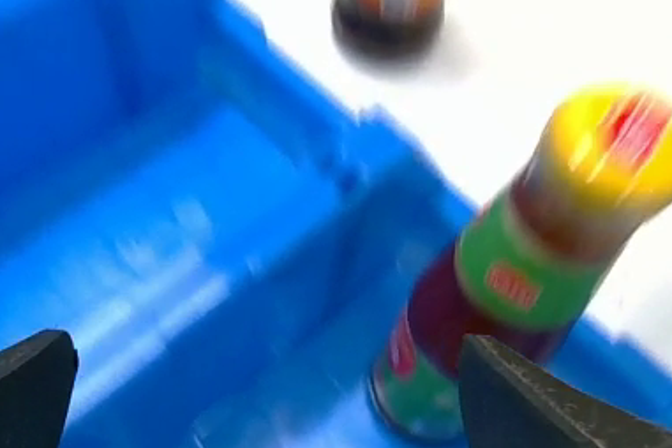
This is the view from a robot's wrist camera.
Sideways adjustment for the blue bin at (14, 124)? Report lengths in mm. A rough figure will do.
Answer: left 121 mm
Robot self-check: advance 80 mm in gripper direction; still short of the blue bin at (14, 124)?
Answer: yes
